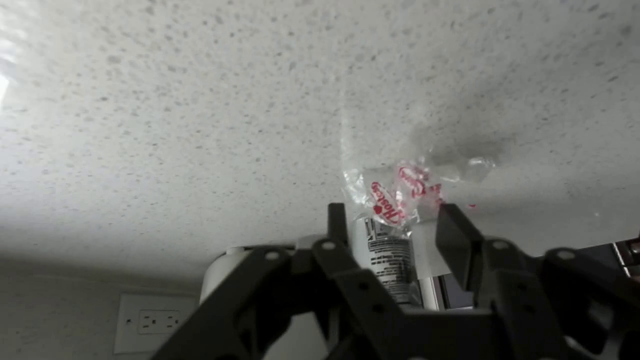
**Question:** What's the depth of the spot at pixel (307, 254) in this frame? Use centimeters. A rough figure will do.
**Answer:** Looking through the camera, the spot at pixel (307, 254) is about 13 cm away.

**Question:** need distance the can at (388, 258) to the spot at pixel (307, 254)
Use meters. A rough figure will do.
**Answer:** Going straight from the can at (388, 258) to the spot at pixel (307, 254) covers 0.21 m.

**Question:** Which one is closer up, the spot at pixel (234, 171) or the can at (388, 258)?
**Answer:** For the spot at pixel (234, 171) versus the can at (388, 258), closer to the camera is the spot at pixel (234, 171).

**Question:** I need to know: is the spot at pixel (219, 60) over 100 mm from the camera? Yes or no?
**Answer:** yes

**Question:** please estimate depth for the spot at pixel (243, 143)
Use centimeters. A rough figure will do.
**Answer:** Looking through the camera, the spot at pixel (243, 143) is about 22 cm away.

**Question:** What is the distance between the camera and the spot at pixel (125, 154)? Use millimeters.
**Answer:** The depth of the spot at pixel (125, 154) is 222 mm.

